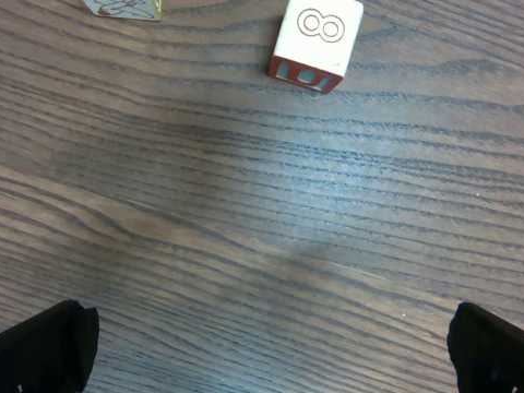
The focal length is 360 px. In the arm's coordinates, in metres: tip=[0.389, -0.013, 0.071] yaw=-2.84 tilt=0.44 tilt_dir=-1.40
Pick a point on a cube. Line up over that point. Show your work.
Cube: at (320, 25)
Going straight down, the gripper lands at: (248, 264)
Gap right in the picture ≈ 0.027 m
Gap up in the picture ≈ 0.101 m
Picture right, in the arm's axes = (cos(yaw), sin(yaw)) = (cos(-2.84), sin(-2.84)) = (-0.955, -0.297)
Picture up, in the arm's axes = (-sin(yaw), cos(yaw)) = (0.297, -0.955)
Move = gap right × picture right + gap up × picture up = 0.027 × (-0.955, -0.297) + 0.101 × (0.297, -0.955) = (0.004, -0.104) m
Goal = tip + move = (0.389, -0.013) + (0.004, -0.104) = (0.393, -0.117) m
Distance to move = √(0.004² + (-0.104)²) = 0.104 m
Lined up already (within 0.02 m)? 0.104 ≥ 0.02, so no
